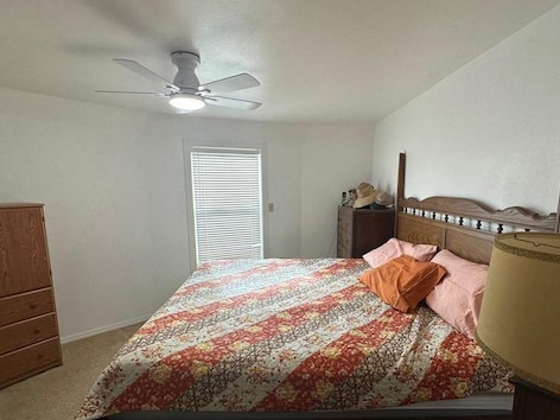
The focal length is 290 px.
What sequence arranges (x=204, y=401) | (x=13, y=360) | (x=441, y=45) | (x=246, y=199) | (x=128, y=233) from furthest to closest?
1. (x=246, y=199)
2. (x=128, y=233)
3. (x=13, y=360)
4. (x=441, y=45)
5. (x=204, y=401)

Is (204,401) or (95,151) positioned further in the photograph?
(95,151)

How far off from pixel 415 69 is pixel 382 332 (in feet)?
6.30

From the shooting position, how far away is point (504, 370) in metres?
1.27

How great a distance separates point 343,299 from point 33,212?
2.53 m

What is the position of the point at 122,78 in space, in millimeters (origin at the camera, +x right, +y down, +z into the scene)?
(-1222, -1006, 2378)

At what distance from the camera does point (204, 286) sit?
232 cm

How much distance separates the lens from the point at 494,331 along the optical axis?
25.1 inches

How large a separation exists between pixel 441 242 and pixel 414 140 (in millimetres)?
1159

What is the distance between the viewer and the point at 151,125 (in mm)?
3369

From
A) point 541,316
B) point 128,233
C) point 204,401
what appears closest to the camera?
point 541,316

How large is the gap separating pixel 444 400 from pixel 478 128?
1765mm

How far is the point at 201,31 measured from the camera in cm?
169

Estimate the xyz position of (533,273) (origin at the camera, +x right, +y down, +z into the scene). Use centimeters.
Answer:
(51, 13, 57)

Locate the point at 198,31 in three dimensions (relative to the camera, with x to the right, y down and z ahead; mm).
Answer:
(-445, -971, 1692)

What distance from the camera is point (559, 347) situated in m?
0.53

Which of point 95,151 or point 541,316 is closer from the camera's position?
point 541,316

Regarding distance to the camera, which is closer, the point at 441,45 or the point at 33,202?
the point at 441,45

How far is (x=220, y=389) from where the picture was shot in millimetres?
1258

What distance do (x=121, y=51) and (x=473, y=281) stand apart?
2.52 m

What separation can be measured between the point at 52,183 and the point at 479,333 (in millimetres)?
3438

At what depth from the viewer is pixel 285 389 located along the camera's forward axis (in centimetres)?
125

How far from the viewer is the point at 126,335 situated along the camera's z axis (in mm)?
3030
